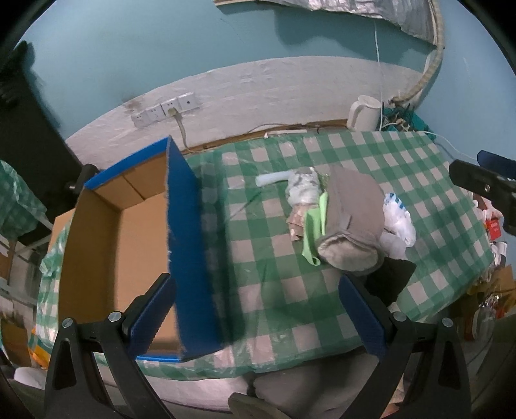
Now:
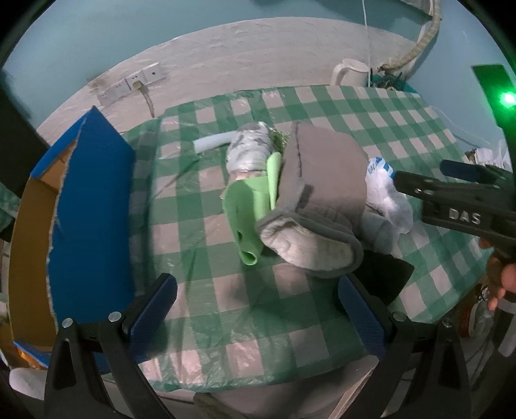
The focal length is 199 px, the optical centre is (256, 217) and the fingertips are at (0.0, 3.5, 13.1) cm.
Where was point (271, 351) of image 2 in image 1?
[325, 329]
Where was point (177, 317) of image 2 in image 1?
[253, 310]
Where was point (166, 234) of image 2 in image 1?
[242, 248]
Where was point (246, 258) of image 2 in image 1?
[313, 262]
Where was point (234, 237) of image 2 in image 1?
[295, 250]
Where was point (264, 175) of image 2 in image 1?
[317, 207]
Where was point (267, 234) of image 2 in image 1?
[323, 247]
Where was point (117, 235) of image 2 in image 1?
[198, 247]
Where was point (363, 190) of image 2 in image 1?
[382, 217]
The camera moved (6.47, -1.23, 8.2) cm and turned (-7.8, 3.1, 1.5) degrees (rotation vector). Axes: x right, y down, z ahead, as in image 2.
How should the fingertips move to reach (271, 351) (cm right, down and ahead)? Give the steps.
Same point in image 1: (325, 329)
Lens distortion: significant, but it mostly cancels in the depth
Corrected for the turn = (325, 329) rotated by (7.8, -3.1, -1.5) degrees = (312, 293)
Parallax in y = 293 - 351 = -58 px
Pixels from centre = 293 - 217 = 76 px
Depth = (focal length * move down - pixels from centre * move ahead) / parallax = (199 * (-1.23) - 76 * 8.2) / (-58) = (-244.77 - 623.2) / (-58) = -867.97 / (-58) = 15.0 cm
Right of the camera: about 1.4 cm
Down from the camera: about 12.2 cm
From the fingertips = (right, down, depth) - fingertips = (1.4, 12.2, 15.0) - (0.0, 3.5, 13.1) = (1.4, 8.7, 1.9) cm
Between the fingers? no
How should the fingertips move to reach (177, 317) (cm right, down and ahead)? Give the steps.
Same point in image 1: (253, 310)
Lens distortion: too large to triangulate
Estimated depth: about 16.7 cm
Right of the camera: about -7.8 cm
Down from the camera: about 10.0 cm
From the fingertips = (right, down, depth) - fingertips = (-7.8, 10.0, 16.7) - (0.0, 3.5, 13.1) = (-7.8, 6.5, 3.6) cm
Between the fingers? no
